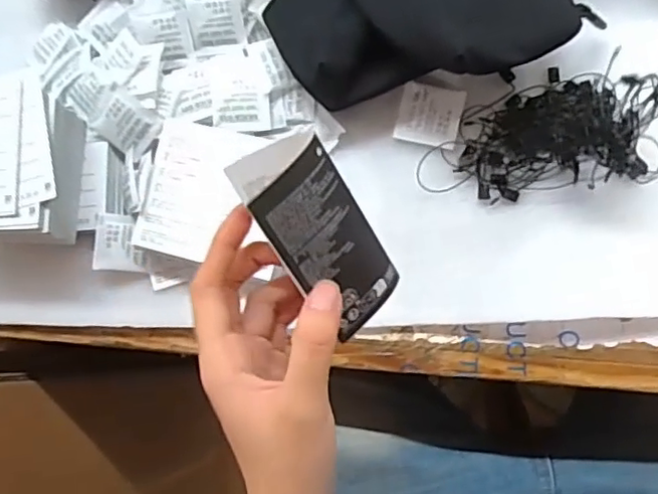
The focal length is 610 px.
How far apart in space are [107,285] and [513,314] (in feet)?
0.962

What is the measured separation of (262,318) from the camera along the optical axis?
0.323 metres

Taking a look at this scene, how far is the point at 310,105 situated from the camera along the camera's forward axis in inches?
17.36

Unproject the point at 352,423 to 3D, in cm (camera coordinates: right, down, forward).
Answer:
(2.0, 14.8, 50.4)

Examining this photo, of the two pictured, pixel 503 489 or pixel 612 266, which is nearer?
pixel 612 266

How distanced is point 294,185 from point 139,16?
0.915 ft

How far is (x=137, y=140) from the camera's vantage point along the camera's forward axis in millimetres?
461

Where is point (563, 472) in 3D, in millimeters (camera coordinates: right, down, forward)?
(173, 166, 427)

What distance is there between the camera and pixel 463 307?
0.398 meters

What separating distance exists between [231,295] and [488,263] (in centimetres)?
17.4

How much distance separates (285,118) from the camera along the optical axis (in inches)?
17.45

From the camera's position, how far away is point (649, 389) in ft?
1.200

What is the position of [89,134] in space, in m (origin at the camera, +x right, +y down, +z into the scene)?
(-0.172, -0.080, 0.475)

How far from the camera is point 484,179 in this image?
0.398 meters

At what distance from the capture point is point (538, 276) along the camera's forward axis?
0.386 meters

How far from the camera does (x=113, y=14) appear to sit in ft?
1.601

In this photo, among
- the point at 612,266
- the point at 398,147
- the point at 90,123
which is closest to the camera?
the point at 612,266

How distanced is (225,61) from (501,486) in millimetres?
365

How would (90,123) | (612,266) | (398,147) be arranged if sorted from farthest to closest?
(90,123) > (398,147) > (612,266)

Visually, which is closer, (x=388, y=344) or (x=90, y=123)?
(x=388, y=344)

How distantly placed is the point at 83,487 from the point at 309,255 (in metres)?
0.403

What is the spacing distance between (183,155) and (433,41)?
7.43 inches

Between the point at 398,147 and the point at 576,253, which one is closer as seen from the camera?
the point at 576,253
